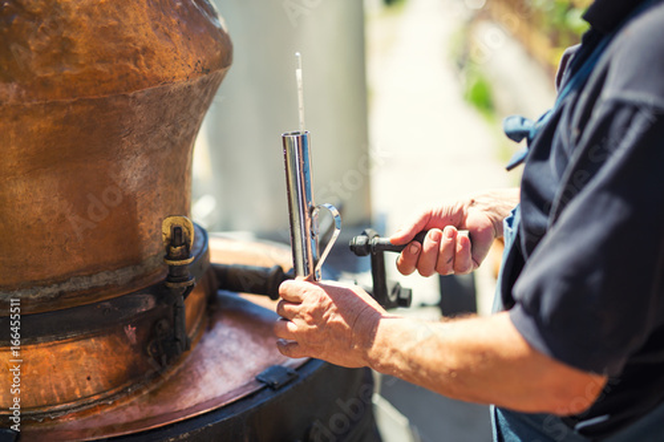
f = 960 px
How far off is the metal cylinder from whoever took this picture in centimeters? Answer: 105.4
